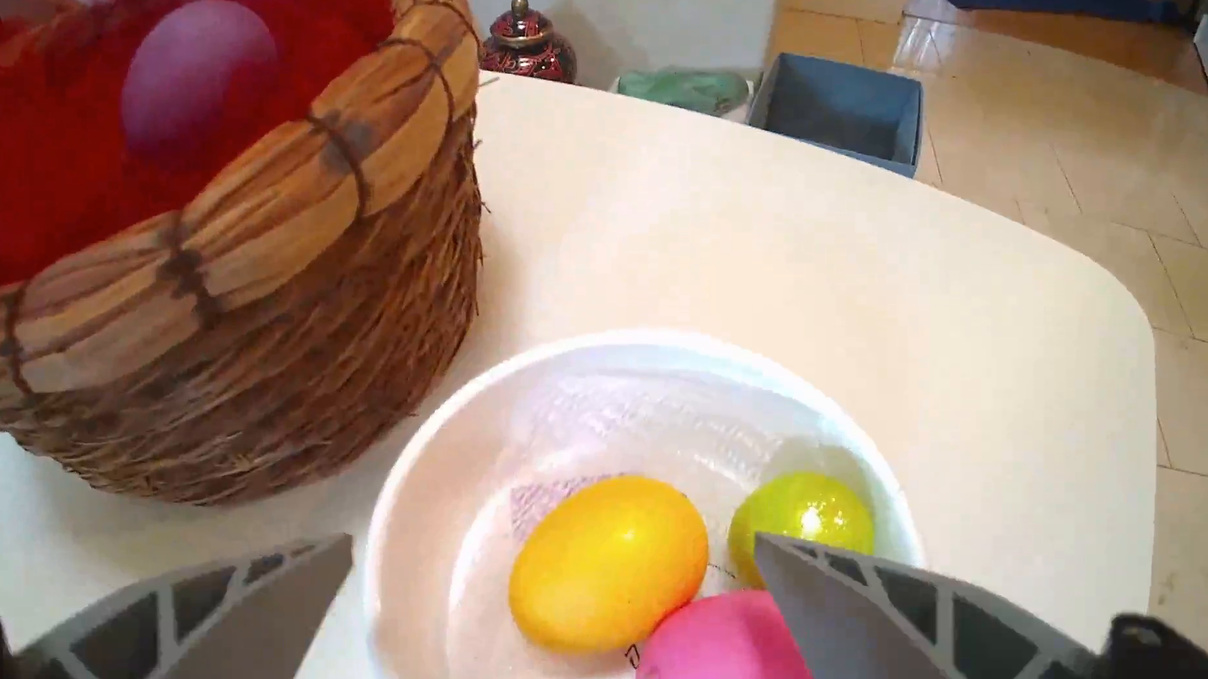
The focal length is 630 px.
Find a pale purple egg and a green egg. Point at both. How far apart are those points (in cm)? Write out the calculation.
Pale purple egg: at (204, 73), depth ≈ 16.1 cm
Green egg: at (799, 514), depth ≈ 15.8 cm
Offset in the image plane ≈ 19.7 cm
Depth offset = 16.1 - 15.8 = 0.3 cm
Straight-line distance = sqrt(offset in the image plane^2 + depth offset^2) = sqrt(19.7^2 + 0.3^2) = 19.7 cm
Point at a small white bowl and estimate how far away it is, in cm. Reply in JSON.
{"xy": [420, 599], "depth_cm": 16.6}
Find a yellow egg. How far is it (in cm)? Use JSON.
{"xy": [604, 577], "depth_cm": 15.2}
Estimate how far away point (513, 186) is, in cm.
33.8
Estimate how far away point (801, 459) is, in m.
0.183
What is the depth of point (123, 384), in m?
0.141
